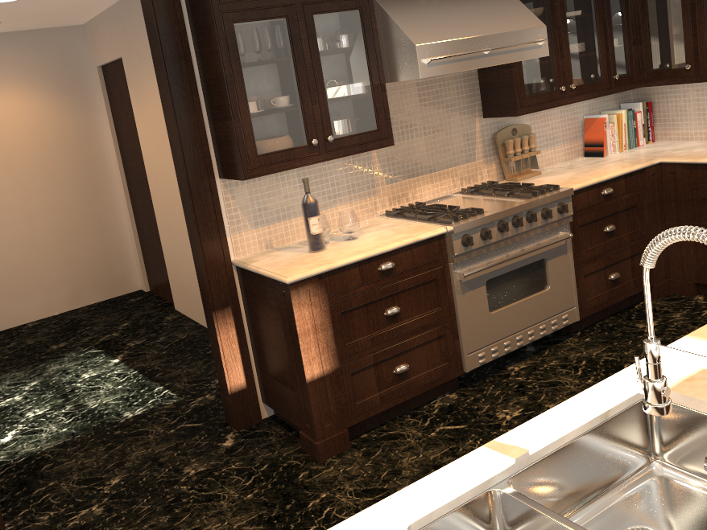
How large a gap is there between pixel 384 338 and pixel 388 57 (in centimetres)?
145

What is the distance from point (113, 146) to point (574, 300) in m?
4.46

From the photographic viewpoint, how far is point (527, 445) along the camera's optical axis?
1589 millimetres

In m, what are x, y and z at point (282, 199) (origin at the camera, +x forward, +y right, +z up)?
(3.81, -0.38, 0.36)

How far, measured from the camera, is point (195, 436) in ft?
12.7

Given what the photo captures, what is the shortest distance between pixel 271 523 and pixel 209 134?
1.84 meters

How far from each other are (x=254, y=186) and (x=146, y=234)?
3167 millimetres

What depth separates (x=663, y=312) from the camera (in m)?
4.49

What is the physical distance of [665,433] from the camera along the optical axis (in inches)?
69.8

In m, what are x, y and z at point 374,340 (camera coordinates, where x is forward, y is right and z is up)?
(3.52, 0.10, -0.37)

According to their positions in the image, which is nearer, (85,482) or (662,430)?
(662,430)

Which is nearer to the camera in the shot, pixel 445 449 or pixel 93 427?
pixel 445 449

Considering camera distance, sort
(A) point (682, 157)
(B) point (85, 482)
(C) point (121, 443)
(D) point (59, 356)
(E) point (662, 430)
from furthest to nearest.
(D) point (59, 356), (A) point (682, 157), (C) point (121, 443), (B) point (85, 482), (E) point (662, 430)

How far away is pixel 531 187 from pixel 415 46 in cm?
125

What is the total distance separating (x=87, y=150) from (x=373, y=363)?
4.28 meters

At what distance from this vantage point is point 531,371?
400 cm

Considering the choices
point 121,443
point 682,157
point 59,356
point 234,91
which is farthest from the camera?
point 59,356

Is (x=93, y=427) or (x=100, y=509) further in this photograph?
(x=93, y=427)

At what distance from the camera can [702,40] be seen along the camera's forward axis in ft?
14.5

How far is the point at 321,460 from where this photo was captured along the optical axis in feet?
11.2

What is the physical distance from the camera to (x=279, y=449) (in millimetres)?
3609

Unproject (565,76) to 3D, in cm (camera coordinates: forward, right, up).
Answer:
(444, 134, 119)

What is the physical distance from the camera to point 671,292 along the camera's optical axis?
4.77m
